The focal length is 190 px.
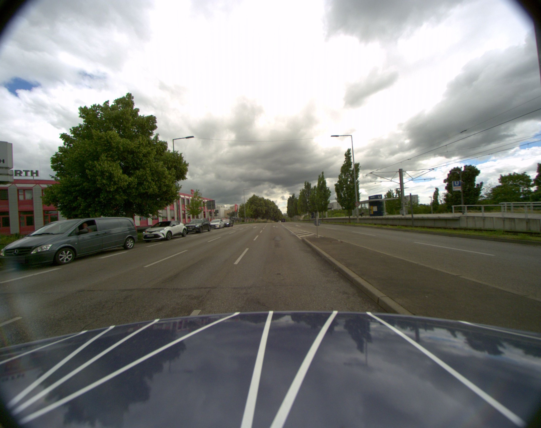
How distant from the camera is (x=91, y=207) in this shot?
13.1 meters

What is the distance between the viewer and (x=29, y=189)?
24830 mm

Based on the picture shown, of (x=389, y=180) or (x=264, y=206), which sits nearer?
(x=389, y=180)

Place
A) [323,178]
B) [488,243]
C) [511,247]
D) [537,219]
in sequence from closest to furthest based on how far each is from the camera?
[511,247] < [488,243] < [537,219] < [323,178]

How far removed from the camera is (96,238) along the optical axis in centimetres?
867

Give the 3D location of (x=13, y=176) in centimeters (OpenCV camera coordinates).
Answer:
(-2138, -330, 1573)

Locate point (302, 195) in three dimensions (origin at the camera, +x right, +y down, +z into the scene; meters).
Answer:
(8.53, -5.62, 53.06)

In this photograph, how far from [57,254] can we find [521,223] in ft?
83.8

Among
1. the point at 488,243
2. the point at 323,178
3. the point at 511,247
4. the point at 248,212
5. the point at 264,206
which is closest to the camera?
the point at 511,247

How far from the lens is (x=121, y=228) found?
33.4ft

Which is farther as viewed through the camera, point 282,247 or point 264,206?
point 264,206

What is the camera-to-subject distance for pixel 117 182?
11914mm

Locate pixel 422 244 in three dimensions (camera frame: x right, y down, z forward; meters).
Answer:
(7.24, 1.37, 9.10)

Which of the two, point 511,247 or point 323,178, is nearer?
point 511,247

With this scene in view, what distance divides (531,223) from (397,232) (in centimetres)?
757

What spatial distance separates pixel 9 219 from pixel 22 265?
32736mm

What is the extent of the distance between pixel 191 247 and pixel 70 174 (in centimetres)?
1094

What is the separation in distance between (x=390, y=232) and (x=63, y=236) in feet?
62.7

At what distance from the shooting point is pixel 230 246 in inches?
418

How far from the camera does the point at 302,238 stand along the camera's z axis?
13.3 metres

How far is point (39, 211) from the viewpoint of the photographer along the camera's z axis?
25.2 m

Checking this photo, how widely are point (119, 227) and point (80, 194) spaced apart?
633cm

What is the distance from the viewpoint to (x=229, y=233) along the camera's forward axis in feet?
65.6
